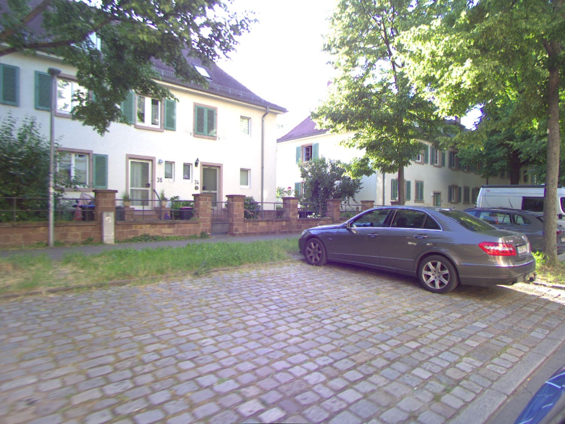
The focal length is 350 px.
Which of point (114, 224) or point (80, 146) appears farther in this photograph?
point (80, 146)

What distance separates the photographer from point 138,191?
50.3ft

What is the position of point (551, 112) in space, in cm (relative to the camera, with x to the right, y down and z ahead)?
(627, -223, 829)

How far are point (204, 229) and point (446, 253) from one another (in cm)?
875

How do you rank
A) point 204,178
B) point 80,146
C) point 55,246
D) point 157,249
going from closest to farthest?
point 157,249 < point 55,246 < point 80,146 < point 204,178

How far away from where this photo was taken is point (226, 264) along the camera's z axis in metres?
7.51

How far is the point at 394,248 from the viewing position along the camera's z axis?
22.1 feet

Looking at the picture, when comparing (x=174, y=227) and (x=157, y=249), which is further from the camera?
(x=174, y=227)

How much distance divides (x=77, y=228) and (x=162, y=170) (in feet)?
20.2

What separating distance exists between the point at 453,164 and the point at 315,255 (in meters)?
25.7

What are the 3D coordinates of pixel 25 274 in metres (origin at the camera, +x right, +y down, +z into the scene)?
(-4.32, 1.00, 5.82)

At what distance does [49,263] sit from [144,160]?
9163mm

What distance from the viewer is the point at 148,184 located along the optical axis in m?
15.5

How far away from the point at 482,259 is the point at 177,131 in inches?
549

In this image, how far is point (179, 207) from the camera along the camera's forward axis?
15369 millimetres

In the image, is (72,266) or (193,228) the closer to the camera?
(72,266)

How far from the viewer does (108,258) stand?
7510 millimetres

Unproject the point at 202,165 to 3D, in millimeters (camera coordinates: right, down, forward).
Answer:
(-3956, -2215, 17273)

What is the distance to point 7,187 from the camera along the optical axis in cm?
956

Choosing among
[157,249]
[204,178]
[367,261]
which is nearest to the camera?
[367,261]

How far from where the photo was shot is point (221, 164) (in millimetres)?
17782

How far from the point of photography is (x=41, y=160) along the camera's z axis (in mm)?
9915

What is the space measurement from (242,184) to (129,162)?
5.93m
